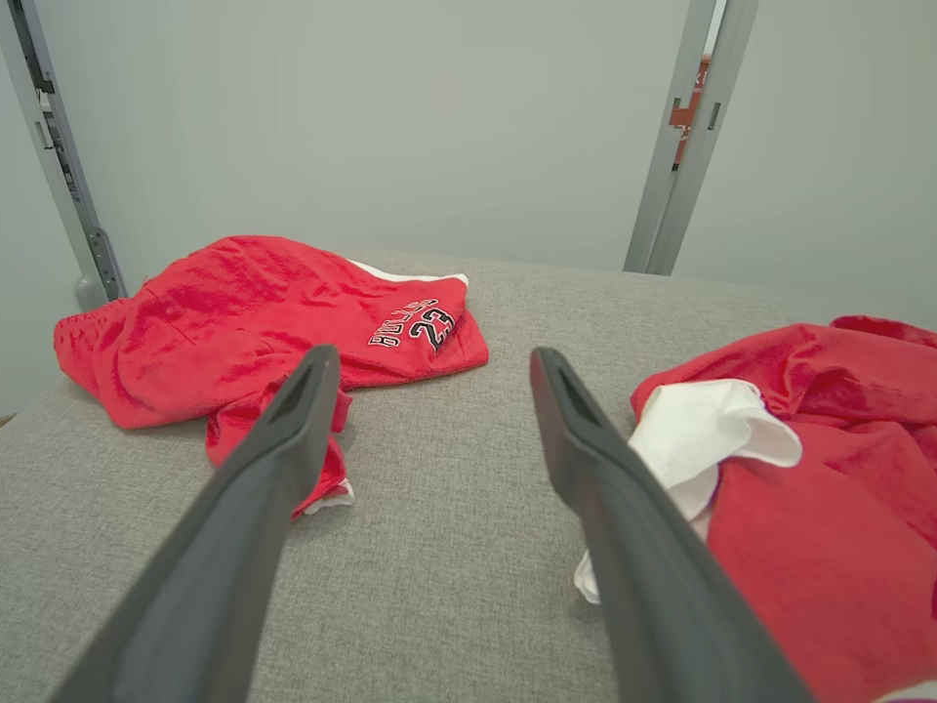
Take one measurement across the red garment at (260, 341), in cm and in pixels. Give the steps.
Real size ≈ 26.6 cm
Edges: (91, 393), (465, 279)
Apparent size = √((465 - 91)² + (393 - 279)²) = 391 px
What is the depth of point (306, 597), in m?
0.198
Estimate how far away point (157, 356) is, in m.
0.291
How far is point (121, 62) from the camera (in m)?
0.726
